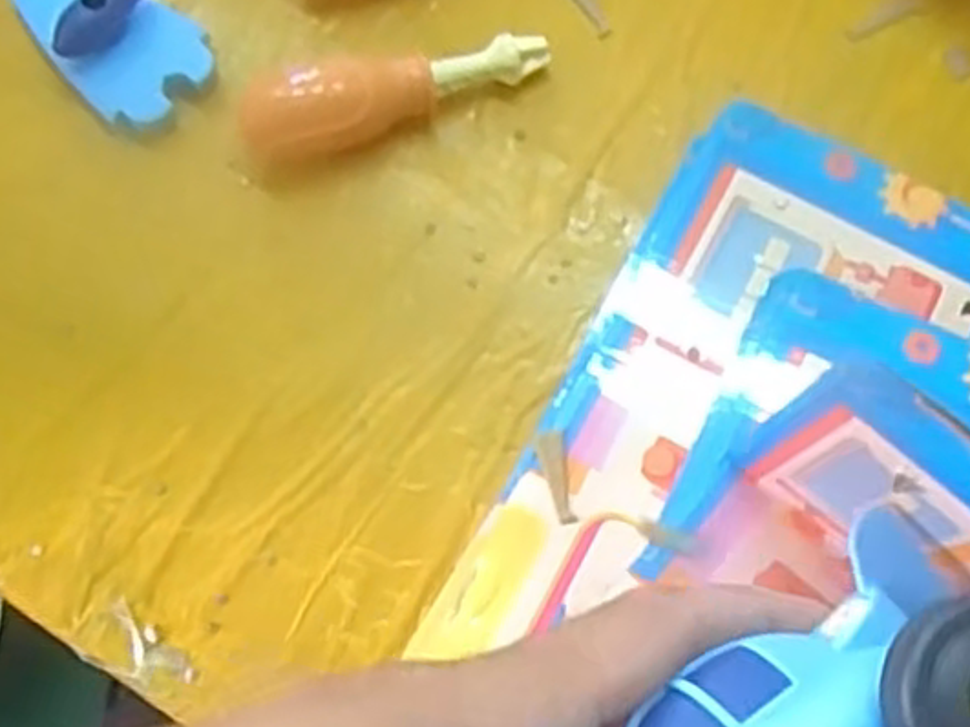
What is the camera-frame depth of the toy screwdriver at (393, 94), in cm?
36.3
